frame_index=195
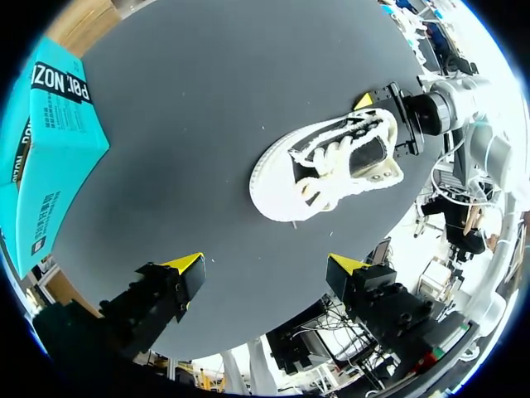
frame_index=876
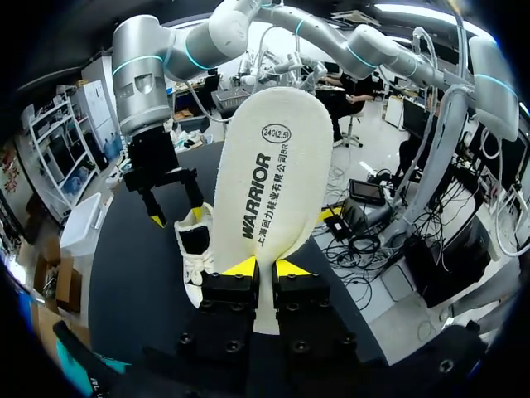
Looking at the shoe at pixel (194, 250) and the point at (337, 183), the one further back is the point at (337, 183).
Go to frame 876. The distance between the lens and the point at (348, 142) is 2252 millimeters.
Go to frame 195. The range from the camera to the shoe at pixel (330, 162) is 166 millimeters.
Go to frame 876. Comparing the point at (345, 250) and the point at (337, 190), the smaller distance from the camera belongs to the point at (345, 250).
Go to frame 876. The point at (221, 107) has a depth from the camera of 1205 millimeters.
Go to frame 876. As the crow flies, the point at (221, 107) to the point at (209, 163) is 797 millimeters.
